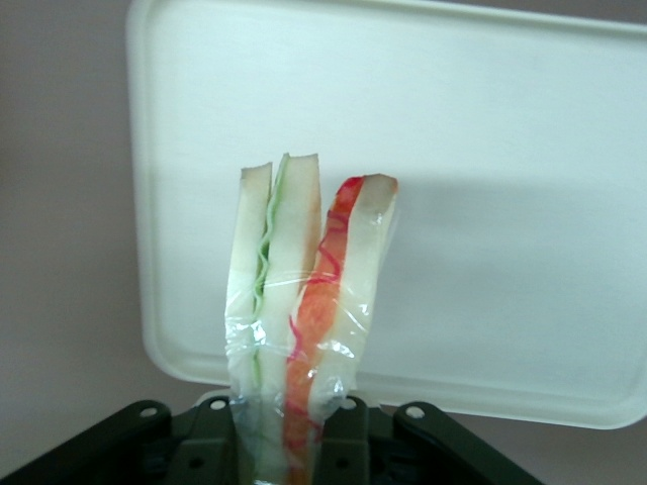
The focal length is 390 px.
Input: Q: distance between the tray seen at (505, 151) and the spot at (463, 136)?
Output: Around 28 mm
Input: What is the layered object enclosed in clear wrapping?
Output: A wrapped sandwich
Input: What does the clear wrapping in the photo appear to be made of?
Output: Transparent plastic film
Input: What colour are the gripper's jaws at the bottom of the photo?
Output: The gripper's jaws are black.
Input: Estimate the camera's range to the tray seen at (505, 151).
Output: Around 237 mm
